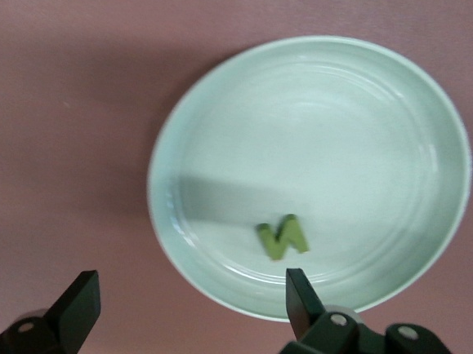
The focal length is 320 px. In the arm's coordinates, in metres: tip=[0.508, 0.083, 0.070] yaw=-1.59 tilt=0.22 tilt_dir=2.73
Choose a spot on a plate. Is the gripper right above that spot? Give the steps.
Plate: pixel (334, 117)
Going straight down, the gripper lands at: (205, 214)
Gap right in the picture ≈ 0.084 m
Gap up in the picture ≈ 0.070 m
Picture right, in the arm's axes = (cos(yaw), sin(yaw)) = (cos(-1.59), sin(-1.59)) = (-0.019, -1.000)
Picture up, in the arm's axes = (-sin(yaw), cos(yaw)) = (1.000, -0.019)
Move = gap right × picture right + gap up × picture up = 0.084 × (-0.019, -1.000) + 0.070 × (1.000, -0.019) = (0.068, -0.085) m
Goal = tip + move = (0.508, 0.083) + (0.068, -0.085) = (0.576, -0.002) m
Distance to move = √(0.068² + (-0.085)²) = 0.109 m
Lined up (within 0.02 m)? 0.109 ≥ 0.02, so no
